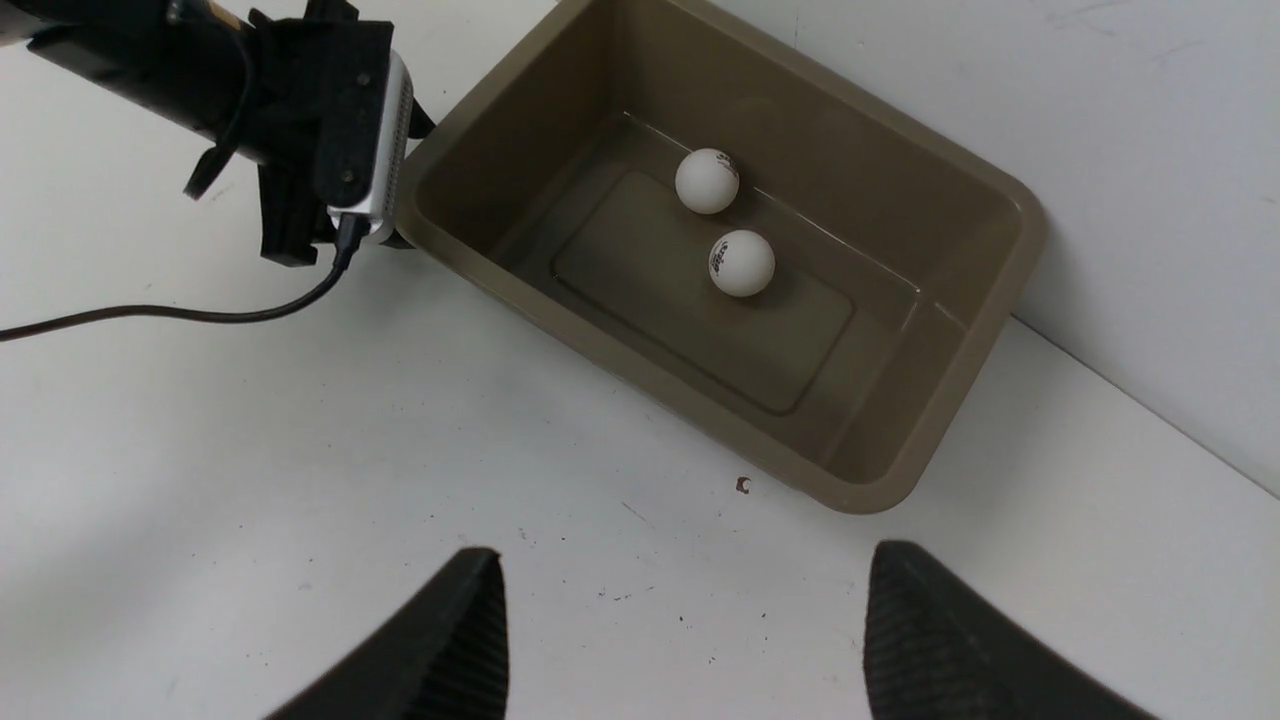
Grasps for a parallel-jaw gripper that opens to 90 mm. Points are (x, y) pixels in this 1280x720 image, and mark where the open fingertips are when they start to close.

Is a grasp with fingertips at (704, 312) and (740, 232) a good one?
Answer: Yes

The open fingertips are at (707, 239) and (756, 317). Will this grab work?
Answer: Yes

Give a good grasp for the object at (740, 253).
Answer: [[691, 259], [781, 294]]

